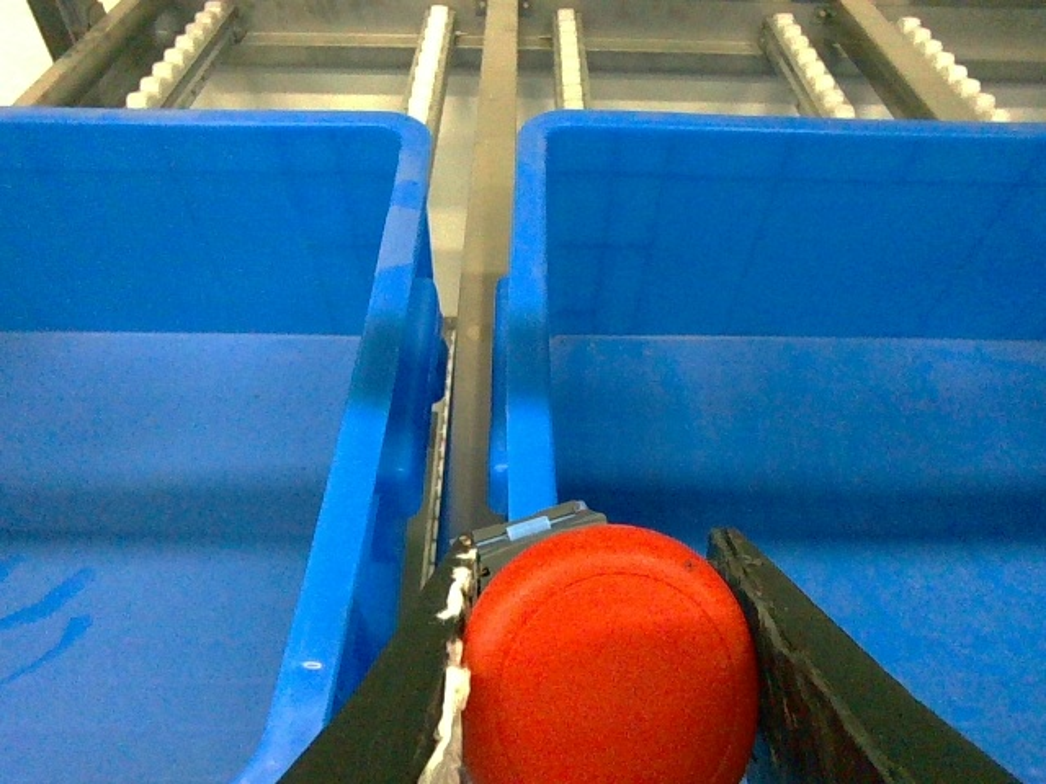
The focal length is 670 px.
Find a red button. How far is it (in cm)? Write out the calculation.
Position in the image: (607, 660)
Edge pixels: (463, 654), (754, 654)
Size in pixels = 754 − 463 = 291 px
Real size ≈ 3.6 cm
Distance = focal length × real size / size in pixels = 670 × 3.6 / 291 = 8.3 cm
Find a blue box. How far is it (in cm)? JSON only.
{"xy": [785, 247], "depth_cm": 39.8}
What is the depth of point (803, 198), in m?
0.370
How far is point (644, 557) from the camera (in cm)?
7.9
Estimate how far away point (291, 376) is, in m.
0.431
